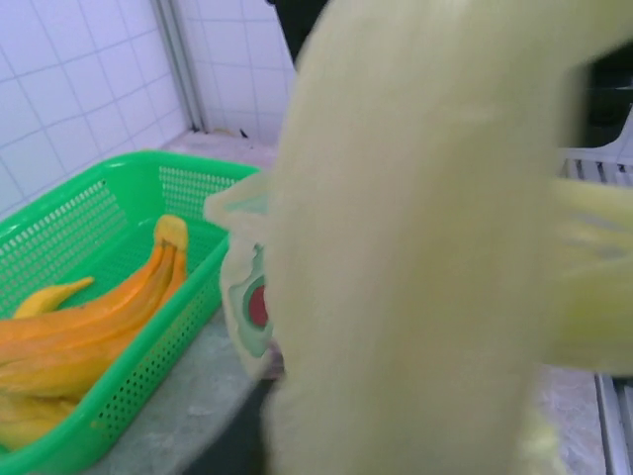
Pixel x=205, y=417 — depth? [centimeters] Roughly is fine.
34 centimetres
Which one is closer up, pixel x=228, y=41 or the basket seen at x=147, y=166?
the basket seen at x=147, y=166
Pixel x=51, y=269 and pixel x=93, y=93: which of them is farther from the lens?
pixel x=93, y=93
